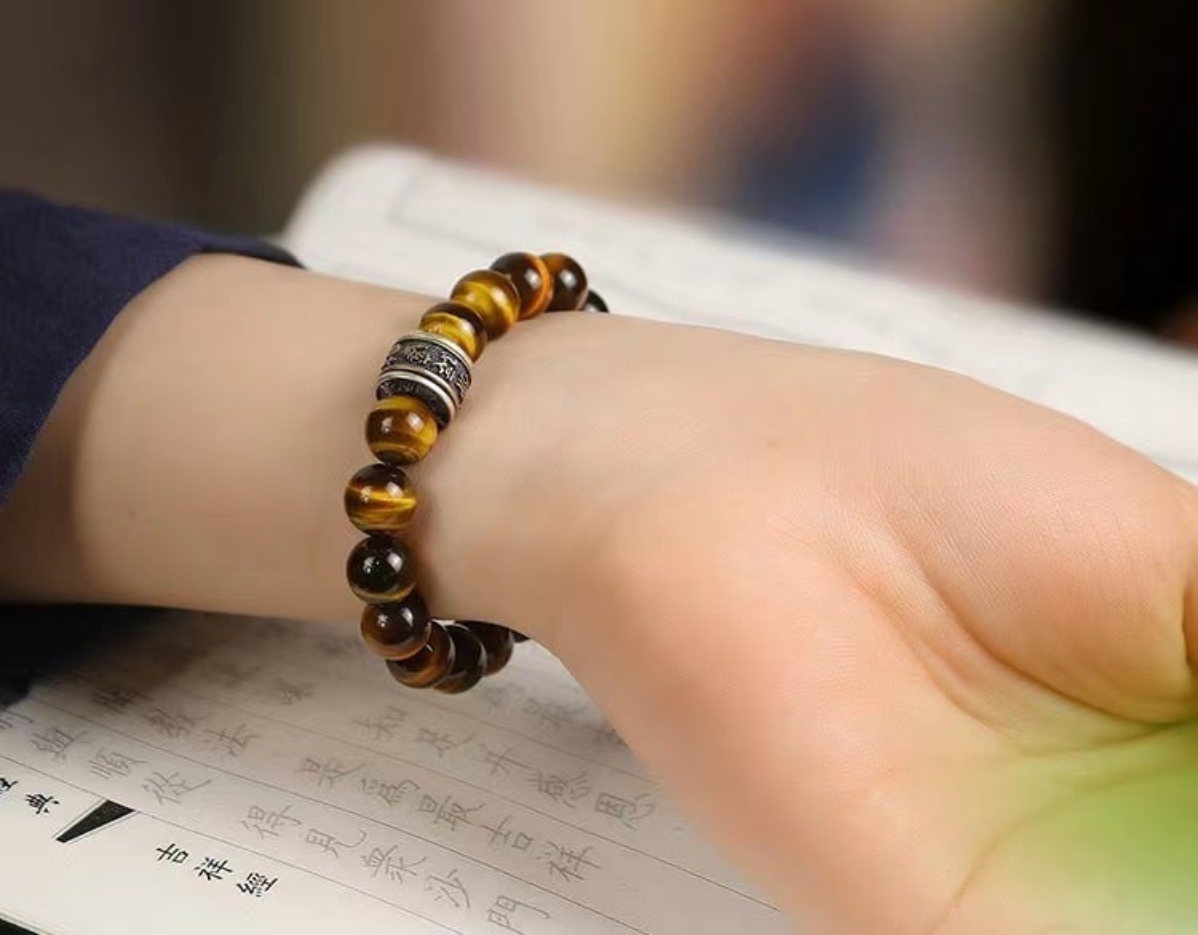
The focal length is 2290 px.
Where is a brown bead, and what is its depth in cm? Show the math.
Position in the image: (396, 627)
Edge pixels: (363, 636), (430, 617)
Apparent size = sqrt((430 - 363)**2 + (636 - 617)**2) = 70 px
Real size ~ 1.1 cm
Distance = focal length * real size / apparent size = 2290 * 1.1 / 70 = 36.0 cm
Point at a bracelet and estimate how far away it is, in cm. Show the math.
Position in the image: (412, 435)
Edge pixels: (390, 672), (502, 256)
Apparent size = sqrt((502 - 390)**2 + (672 - 256)**2) = 431 px
Real size ~ 6.7 cm
Distance = focal length * real size / apparent size = 2290 * 6.7 / 431 = 35.6 cm
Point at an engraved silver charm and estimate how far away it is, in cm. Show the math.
Position in the image: (427, 373)
Edge pixels: (387, 355), (465, 390)
Apparent size = sqrt((465 - 387)**2 + (390 - 355)**2) = 85 px
Real size ~ 1.3 cm
Distance = focal length * real size / apparent size = 2290 * 1.3 / 85 = 35.0 cm
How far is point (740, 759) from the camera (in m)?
0.320
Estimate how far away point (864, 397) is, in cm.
35.3
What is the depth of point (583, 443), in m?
0.352
